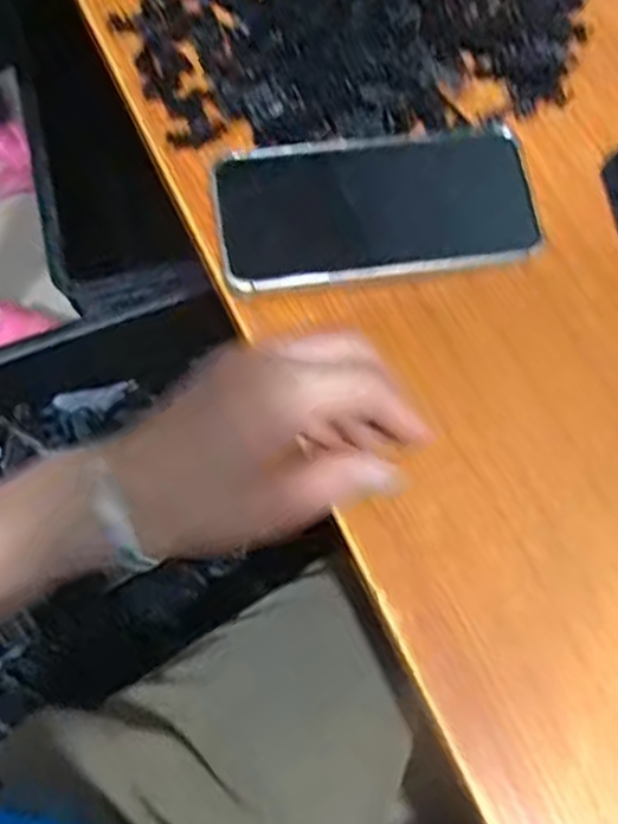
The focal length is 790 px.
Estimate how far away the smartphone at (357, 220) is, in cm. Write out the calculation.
Edges: (215, 224), (530, 187)
Real span parallel to the image plane ≈ 16.8 cm
Apparent span = sqrt((530 - 215)^2 + (224 - 187)^2) = 317 px
Distance = focal length * real span / apparent span = 790 * 16.8 / 317 = 41.9 cm
